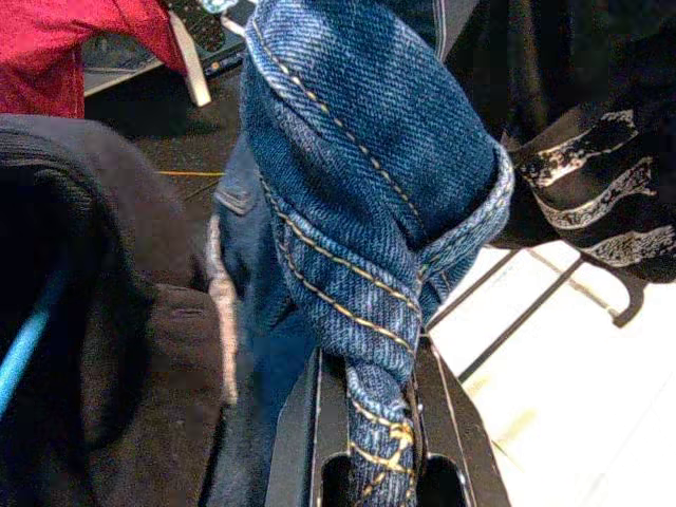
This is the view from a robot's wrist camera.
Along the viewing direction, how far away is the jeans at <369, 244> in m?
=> about 0.076 metres
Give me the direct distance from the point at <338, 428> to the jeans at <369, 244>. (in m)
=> about 0.031 metres
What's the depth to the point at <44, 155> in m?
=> about 0.128 metres
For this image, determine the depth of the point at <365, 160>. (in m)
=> about 0.078 metres
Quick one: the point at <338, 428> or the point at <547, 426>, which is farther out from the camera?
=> the point at <547, 426>
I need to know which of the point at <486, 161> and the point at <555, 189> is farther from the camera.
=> the point at <555, 189>
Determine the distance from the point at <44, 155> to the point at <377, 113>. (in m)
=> about 0.108 metres
